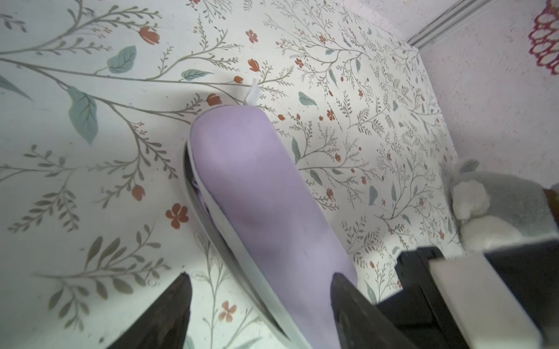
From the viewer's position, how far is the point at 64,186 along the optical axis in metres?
0.118

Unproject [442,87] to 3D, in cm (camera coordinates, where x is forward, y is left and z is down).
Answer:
(57.1, -51.6, -23.4)

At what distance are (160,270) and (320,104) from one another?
242 mm

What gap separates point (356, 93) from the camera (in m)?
0.312

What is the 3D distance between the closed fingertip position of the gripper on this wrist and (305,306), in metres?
0.050

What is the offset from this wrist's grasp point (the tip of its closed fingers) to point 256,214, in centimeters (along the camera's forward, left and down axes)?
(3.0, 0.7, -2.5)

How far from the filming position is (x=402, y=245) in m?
0.277

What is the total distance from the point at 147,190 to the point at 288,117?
0.510ft

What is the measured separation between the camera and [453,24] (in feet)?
1.746

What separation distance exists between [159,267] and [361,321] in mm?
122

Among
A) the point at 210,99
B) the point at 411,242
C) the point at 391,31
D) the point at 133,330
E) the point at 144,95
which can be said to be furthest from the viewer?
the point at 391,31

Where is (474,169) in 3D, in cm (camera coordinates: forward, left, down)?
(44.3, -47.4, -0.7)

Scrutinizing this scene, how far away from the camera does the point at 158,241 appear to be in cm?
13.4

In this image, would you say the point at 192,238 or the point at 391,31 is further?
the point at 391,31

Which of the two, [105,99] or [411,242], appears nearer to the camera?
[105,99]

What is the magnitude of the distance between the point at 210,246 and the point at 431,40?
797mm

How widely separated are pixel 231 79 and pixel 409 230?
12.54 inches

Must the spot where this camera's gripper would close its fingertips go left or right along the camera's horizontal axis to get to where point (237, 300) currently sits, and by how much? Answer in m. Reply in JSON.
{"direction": "left", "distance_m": 0.022}

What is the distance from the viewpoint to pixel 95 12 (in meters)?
0.150

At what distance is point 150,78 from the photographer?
0.158 metres

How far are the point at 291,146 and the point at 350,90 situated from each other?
16.7 cm

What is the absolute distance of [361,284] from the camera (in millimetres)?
217

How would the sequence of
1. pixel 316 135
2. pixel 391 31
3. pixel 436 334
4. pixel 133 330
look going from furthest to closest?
pixel 391 31
pixel 316 135
pixel 436 334
pixel 133 330

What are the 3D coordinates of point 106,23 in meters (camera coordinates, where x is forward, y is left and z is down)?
(0.152, 0.124, -0.109)

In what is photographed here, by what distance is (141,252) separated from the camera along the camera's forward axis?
0.128 m

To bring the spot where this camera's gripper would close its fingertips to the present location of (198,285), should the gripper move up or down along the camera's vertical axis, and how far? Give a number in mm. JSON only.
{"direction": "down", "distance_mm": 25}

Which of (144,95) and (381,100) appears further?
(381,100)
